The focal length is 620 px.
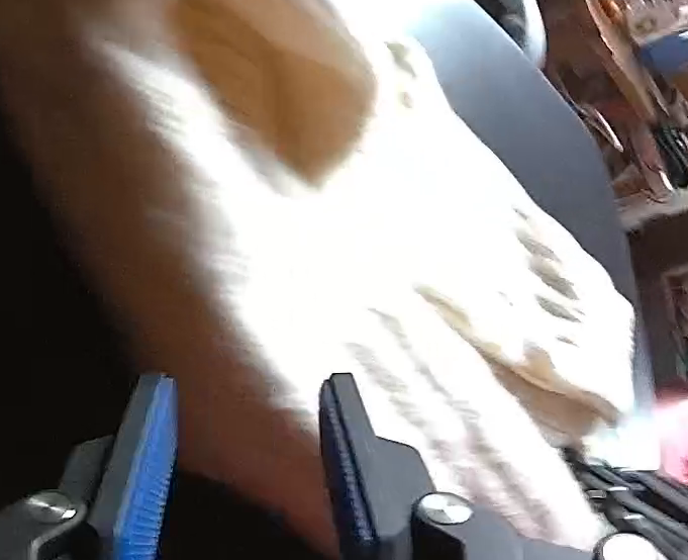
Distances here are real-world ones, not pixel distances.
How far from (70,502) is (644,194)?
2214 millimetres

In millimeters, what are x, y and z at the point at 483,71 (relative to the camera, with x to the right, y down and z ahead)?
(136, -193, 560)

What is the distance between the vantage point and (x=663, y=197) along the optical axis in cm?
189.6

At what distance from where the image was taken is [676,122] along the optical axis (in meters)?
1.80

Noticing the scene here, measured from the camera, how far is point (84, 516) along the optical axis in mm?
74

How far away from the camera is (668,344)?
2783 mm

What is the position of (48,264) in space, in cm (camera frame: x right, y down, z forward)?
(-9.7, -0.4, 19.1)

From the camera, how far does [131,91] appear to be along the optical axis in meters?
0.13

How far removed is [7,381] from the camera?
17.1 cm

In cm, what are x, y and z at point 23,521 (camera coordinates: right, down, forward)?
(-4.0, 3.3, 7.0)

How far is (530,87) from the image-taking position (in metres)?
0.67

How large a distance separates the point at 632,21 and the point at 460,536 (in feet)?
5.84

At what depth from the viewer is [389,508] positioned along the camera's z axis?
0.08m

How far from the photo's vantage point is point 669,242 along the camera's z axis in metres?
2.84
